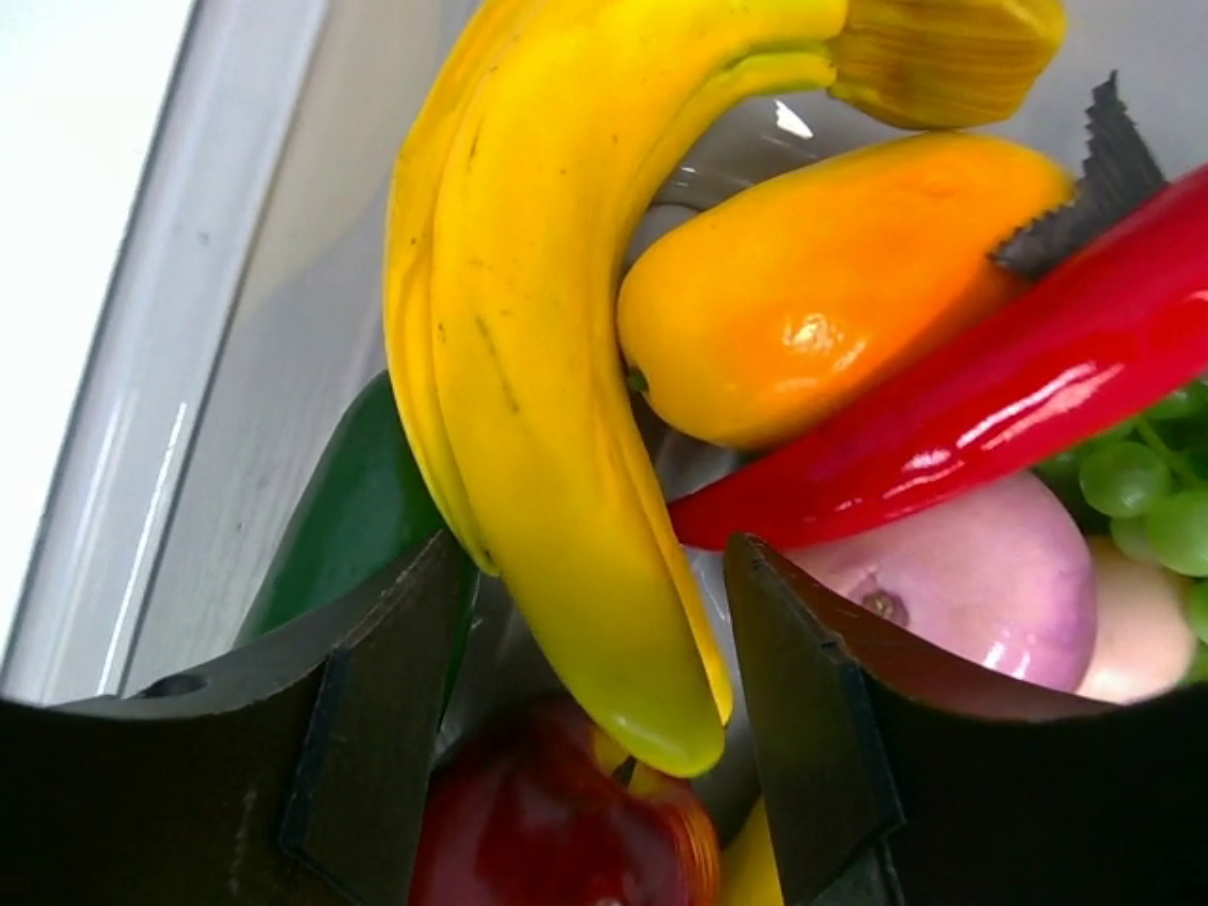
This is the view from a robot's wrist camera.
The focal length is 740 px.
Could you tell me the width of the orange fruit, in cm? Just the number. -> 4.9
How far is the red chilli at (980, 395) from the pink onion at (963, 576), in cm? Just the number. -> 4.1
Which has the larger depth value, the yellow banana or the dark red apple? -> dark red apple
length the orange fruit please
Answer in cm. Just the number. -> 9.8
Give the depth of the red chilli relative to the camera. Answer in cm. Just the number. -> 13.5
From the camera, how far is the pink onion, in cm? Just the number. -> 15.4
